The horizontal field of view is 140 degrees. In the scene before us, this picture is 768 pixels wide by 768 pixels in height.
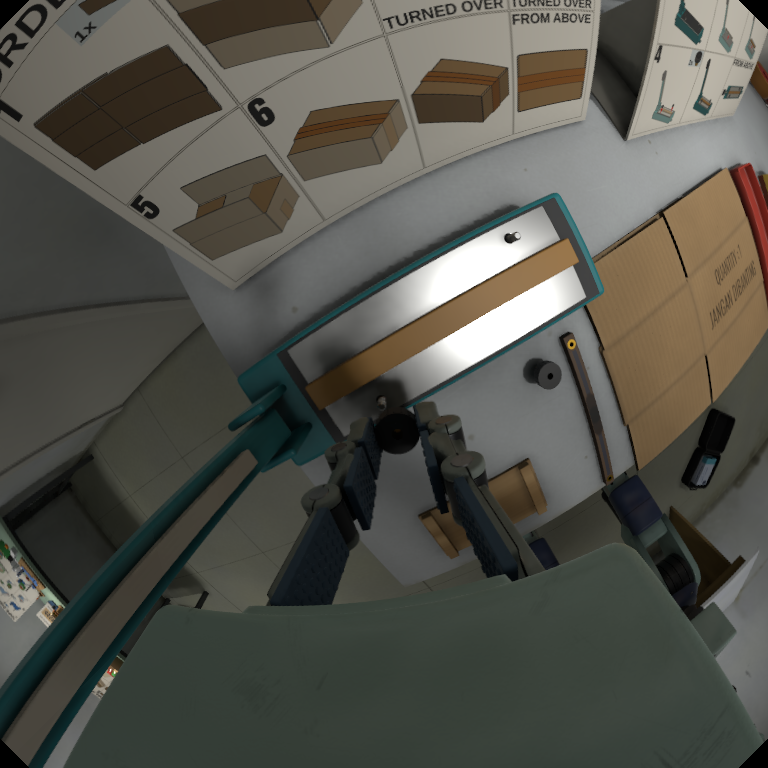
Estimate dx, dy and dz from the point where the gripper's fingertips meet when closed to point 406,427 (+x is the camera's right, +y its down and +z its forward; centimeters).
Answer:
(0.6, -0.7, 1.0)

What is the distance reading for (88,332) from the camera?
1.485 feet

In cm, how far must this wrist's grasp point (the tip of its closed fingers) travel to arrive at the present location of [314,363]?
9.3

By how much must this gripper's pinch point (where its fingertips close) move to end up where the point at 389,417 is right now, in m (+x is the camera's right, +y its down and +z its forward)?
(-0.004, -0.013, 0.009)

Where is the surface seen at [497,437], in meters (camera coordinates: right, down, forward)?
(0.118, 0.055, 0.309)

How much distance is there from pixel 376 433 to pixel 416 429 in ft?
0.075

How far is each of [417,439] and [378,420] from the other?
2.5 cm

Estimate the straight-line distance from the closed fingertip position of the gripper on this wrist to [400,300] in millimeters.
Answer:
99

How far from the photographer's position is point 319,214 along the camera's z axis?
23.8 cm

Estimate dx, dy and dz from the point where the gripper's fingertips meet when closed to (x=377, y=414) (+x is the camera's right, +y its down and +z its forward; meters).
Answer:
(-0.012, -0.010, 0.065)

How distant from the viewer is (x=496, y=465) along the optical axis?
31.8 centimetres

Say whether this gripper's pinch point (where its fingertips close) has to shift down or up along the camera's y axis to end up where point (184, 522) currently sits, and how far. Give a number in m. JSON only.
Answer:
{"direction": "down", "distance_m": 0.027}

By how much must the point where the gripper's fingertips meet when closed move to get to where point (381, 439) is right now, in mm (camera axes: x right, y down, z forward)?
(-9, 0, 12)

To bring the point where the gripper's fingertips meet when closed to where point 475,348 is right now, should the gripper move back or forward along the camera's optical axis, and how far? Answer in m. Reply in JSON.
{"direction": "forward", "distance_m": 0.050}

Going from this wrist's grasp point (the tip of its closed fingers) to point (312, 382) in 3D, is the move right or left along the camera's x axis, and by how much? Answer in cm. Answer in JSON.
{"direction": "left", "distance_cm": 5.8}

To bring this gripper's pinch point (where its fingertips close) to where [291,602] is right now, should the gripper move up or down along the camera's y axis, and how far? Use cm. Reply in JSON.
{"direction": "down", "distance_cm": 2.5}

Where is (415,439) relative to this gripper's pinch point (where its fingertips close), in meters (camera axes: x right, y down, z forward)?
(0.011, 0.000, 0.012)

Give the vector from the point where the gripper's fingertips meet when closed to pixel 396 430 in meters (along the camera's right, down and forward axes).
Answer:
(0.000, -0.004, 0.025)

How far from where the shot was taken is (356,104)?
15.4 centimetres

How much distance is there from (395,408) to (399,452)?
2.6 cm
